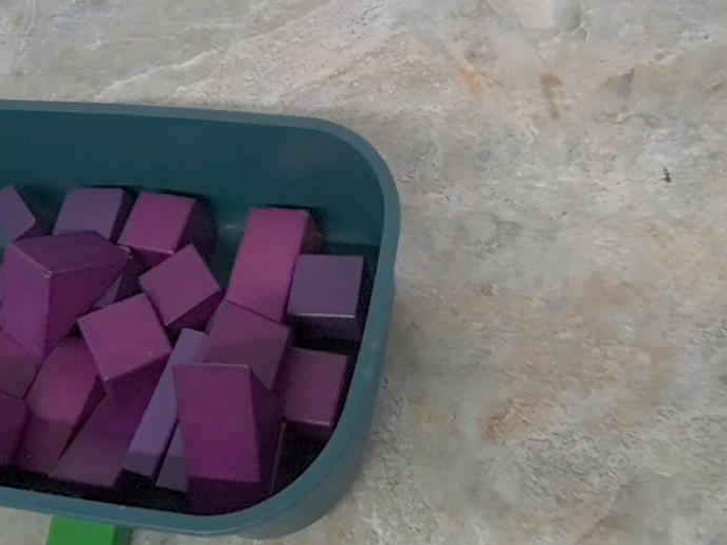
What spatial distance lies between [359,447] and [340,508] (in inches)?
1.81

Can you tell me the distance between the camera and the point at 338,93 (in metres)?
0.425

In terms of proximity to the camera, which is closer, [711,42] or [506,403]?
[506,403]

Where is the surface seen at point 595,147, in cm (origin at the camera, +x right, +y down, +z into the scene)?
(12.2, -6.0, 37.0)

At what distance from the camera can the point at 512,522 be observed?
0.281m

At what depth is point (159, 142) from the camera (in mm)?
337

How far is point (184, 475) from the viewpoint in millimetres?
283

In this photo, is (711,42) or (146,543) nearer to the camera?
(146,543)

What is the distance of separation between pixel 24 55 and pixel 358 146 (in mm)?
302

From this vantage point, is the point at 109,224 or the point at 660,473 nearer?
the point at 660,473

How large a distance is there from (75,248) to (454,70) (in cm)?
22.0

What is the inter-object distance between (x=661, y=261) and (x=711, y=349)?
0.046 metres

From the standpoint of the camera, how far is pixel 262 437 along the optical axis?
0.273 metres

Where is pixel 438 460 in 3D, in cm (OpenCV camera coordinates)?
(3.3, 7.6, 29.9)

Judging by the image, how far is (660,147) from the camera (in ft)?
1.187

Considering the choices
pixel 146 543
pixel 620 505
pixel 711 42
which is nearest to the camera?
pixel 620 505

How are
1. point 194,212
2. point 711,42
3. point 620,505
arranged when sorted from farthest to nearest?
point 711,42 → point 194,212 → point 620,505

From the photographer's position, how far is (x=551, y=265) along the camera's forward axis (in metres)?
0.336

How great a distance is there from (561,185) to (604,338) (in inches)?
3.29

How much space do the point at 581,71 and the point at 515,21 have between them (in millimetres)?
54

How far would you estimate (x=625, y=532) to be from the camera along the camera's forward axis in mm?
272

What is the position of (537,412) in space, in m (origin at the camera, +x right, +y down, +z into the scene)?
(0.076, 0.057, 0.301)

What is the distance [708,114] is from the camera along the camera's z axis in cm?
36.7
